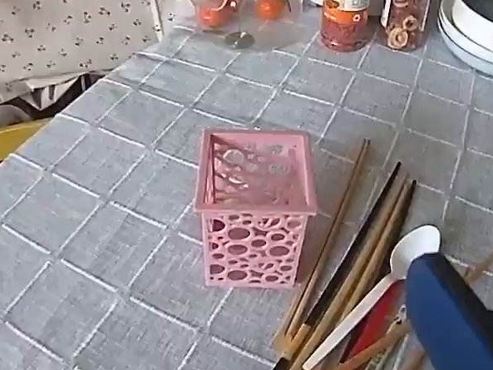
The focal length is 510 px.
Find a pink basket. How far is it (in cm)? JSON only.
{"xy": [257, 180], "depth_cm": 36.4}
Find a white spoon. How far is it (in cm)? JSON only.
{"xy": [423, 239], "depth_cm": 37.5}
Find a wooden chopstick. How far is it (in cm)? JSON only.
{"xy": [293, 314], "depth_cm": 35.0}
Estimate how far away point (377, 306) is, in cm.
34.4
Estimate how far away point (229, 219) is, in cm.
32.1
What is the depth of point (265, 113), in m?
0.53
